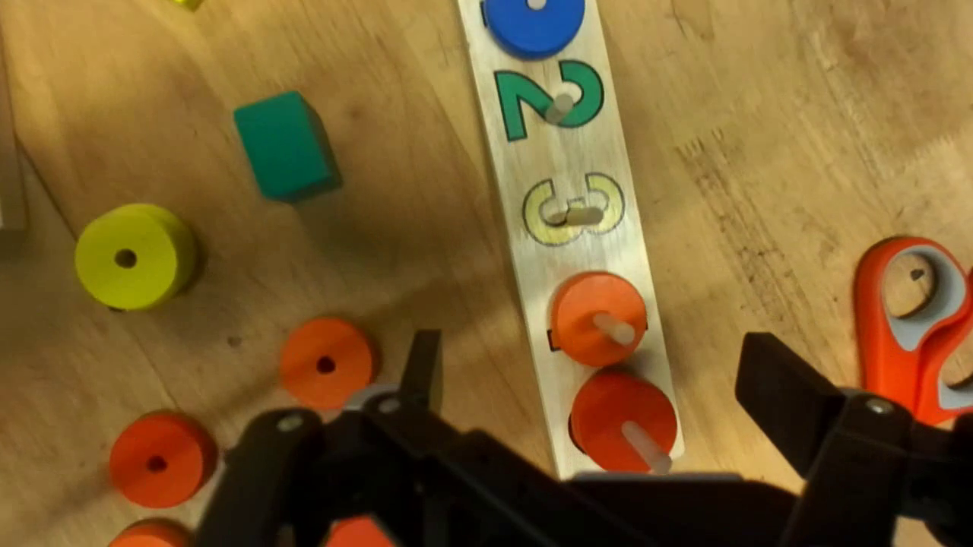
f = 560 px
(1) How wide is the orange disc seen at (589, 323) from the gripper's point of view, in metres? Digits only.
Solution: 0.038
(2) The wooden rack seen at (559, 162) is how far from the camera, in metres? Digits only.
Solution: 0.220
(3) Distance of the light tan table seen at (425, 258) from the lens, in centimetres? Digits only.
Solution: 23.0
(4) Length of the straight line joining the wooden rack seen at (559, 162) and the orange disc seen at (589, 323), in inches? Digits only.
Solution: 2.5
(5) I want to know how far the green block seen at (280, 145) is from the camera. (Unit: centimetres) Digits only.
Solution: 19.0
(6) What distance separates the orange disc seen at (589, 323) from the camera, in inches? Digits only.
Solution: 8.5
